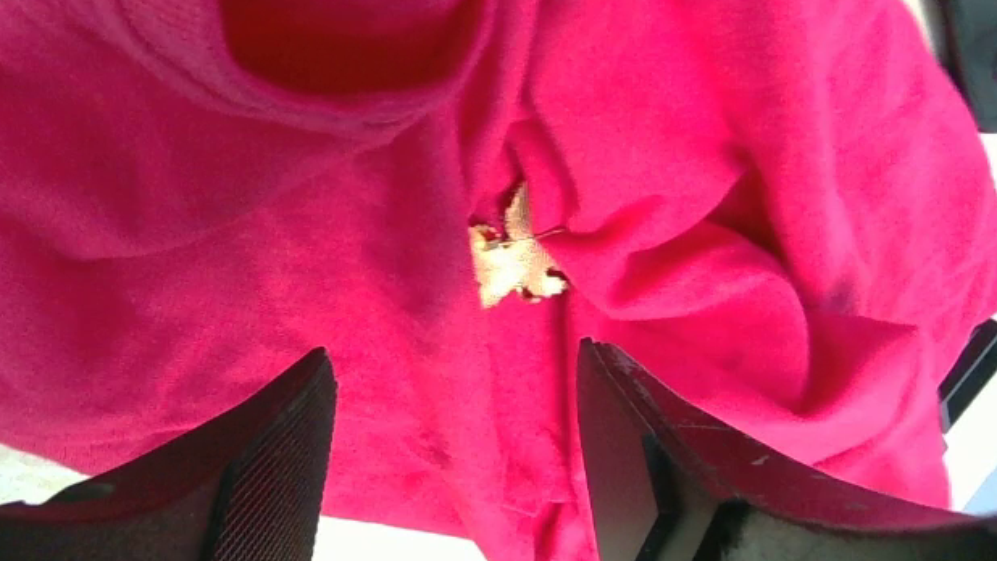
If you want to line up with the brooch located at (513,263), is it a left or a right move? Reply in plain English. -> Relative to my fingers, the brooch located at (513,263) is on my right.
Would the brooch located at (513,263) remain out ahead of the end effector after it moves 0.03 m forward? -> Yes
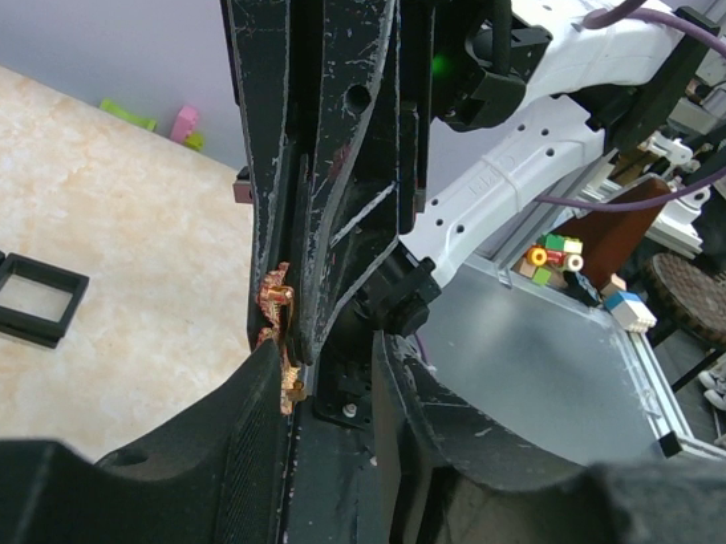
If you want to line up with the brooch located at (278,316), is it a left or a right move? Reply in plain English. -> Relative to my fingers, the brooch located at (278,316) is on my left.
